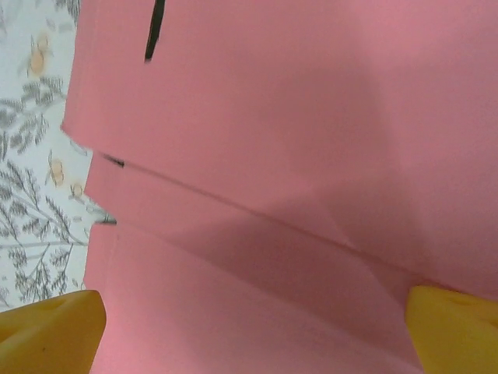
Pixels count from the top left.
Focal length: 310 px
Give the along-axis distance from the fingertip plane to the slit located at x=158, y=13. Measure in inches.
3.2 inches.
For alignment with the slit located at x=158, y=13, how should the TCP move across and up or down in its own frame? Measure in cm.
4.1 centimetres to the left / 8.5 centimetres up.
